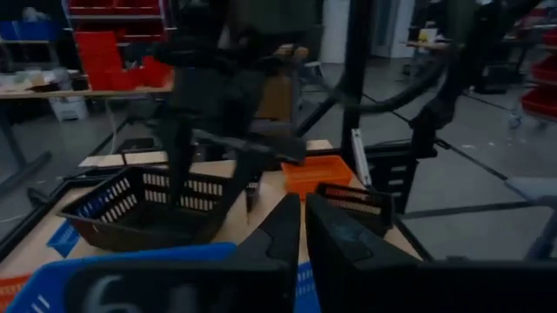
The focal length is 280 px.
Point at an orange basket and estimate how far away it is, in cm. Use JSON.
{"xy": [325, 169], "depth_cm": 71.5}
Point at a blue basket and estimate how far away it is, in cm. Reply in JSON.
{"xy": [39, 298], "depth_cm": 19.0}
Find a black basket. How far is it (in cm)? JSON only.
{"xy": [368, 207], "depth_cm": 59.8}
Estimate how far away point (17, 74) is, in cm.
221.5
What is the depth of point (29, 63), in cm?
365.2
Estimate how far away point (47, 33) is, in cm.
354.0
